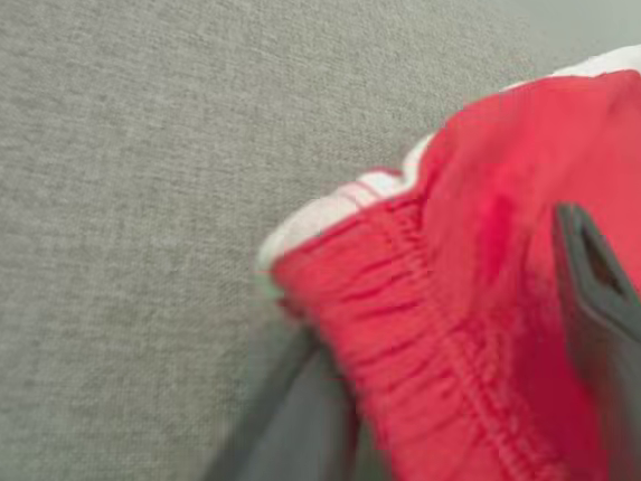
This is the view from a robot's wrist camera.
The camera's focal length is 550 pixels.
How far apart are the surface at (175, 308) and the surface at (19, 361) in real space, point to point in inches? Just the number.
1

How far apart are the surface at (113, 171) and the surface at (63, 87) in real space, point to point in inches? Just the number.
1

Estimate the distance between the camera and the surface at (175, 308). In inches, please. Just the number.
5

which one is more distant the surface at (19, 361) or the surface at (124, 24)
surface at (124, 24)

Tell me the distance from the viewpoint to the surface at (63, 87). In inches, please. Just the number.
5

